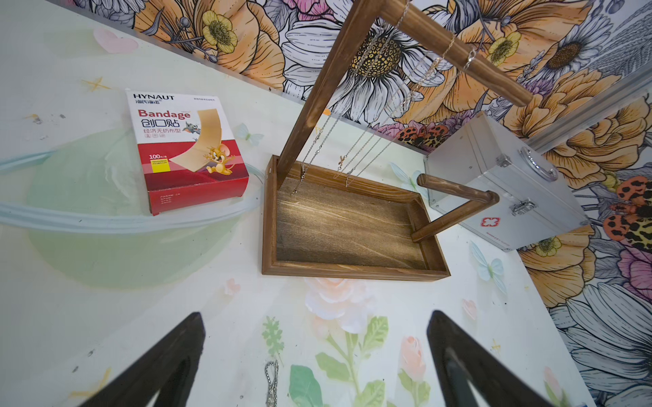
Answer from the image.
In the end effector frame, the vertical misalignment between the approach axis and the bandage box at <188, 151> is 14 millimetres up.
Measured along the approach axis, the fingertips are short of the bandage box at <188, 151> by 191 millimetres.
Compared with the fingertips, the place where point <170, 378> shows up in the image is lower.
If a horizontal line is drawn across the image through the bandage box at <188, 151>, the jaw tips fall below it.
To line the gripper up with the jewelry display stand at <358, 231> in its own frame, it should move 65 millimetres to the right and 128 millimetres down.
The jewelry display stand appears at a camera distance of 376 millimetres.
